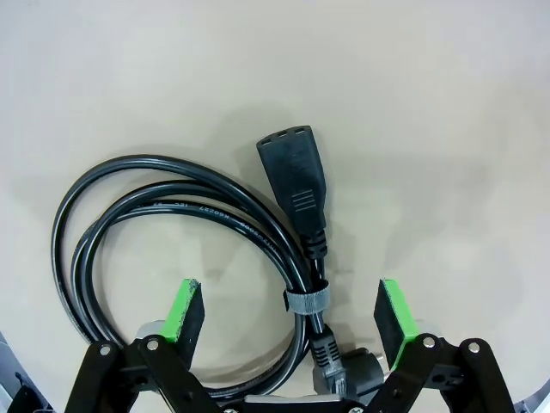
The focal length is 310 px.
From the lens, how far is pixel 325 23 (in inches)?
4.55

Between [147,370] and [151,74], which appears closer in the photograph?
[147,370]

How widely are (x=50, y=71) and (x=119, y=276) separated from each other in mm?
119

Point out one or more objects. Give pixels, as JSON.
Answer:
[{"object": "grey tie", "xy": [307, 300]}]

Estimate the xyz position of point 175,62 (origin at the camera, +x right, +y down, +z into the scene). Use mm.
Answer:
(-44, -66, 121)

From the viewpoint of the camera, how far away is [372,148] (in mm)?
136

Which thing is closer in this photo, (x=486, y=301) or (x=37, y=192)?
(x=37, y=192)

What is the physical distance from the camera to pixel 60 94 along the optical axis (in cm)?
12.2

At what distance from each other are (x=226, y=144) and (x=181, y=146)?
2.1cm

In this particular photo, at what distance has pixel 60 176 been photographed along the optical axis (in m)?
0.138

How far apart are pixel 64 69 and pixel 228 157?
99 mm

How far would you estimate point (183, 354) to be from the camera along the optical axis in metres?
0.103

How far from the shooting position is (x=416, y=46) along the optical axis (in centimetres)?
11.8

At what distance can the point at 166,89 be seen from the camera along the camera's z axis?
12.5 centimetres

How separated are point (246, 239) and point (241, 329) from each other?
0.059 metres

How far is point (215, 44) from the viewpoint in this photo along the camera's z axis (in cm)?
11.9

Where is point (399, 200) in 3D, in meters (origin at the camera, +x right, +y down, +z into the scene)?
(0.061, -0.006, 0.145)

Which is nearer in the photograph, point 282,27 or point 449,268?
point 282,27
